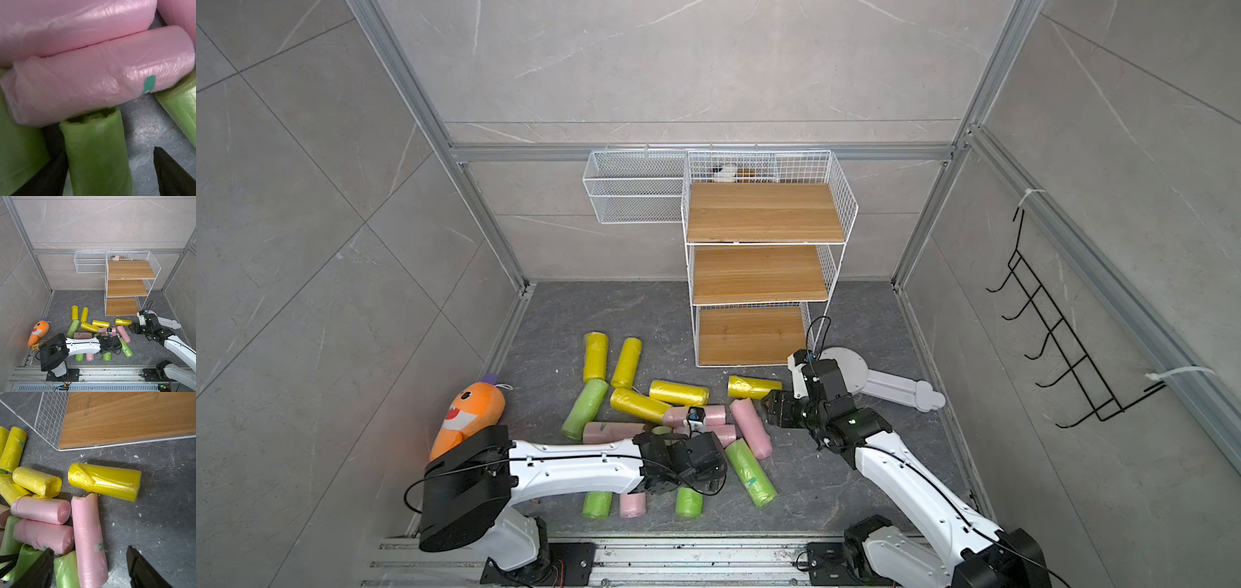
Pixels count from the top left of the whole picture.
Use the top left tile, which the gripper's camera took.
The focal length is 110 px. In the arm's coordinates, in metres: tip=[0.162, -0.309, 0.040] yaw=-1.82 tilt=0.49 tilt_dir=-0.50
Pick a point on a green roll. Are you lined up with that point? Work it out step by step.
Green roll: at (95, 153)
Where the gripper would land: (111, 155)
Gap right in the picture ≈ -0.012 m
Gap up in the picture ≈ 0.012 m
Picture right, in the arm's axes = (cos(yaw), sin(yaw)) = (cos(-1.82), sin(-1.82)) = (-0.247, -0.969)
Picture up, in the arm's axes = (-sin(yaw), cos(yaw)) = (0.969, -0.247)
Move = gap right × picture right + gap up × picture up = -0.012 × (-0.247, -0.969) + 0.012 × (0.969, -0.247) = (0.015, 0.009) m
Goal = tip + move = (0.162, -0.309) + (0.015, 0.009) = (0.177, -0.300) m
Distance to move = √(0.015² + 0.009²) = 0.017 m
Lined up (within 0.02 m)? 0.017 < 0.02, so yes
